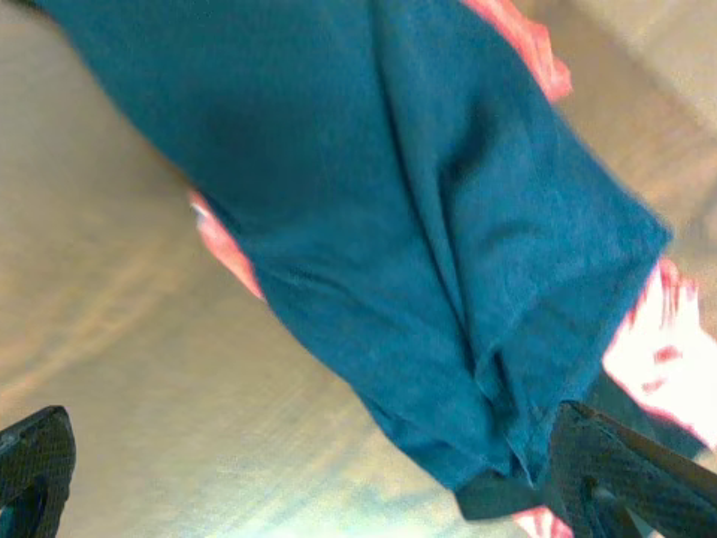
Seen from the camera, the spot at pixel [44, 109] lies at a depth of 14 inches.
From the lens, the spot at pixel [329, 419] is about 13 inches away.
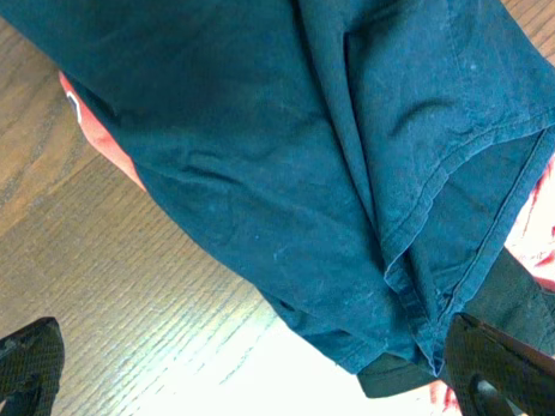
Seen from the camera, the spot at pixel [136, 42] lies at a depth of 8 inches.
From the lens, the spot at pixel [175, 392] is about 10 inches away.
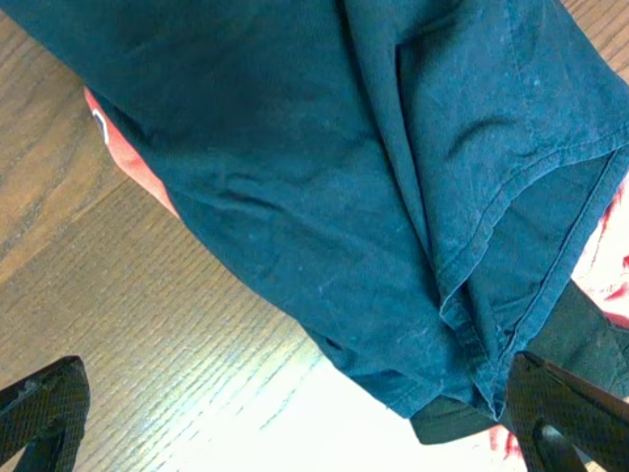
Seen from the camera, the spot at pixel [47, 130] lies at a depth of 9 inches.
From the lens, the spot at pixel [442, 308] is about 9 inches away.
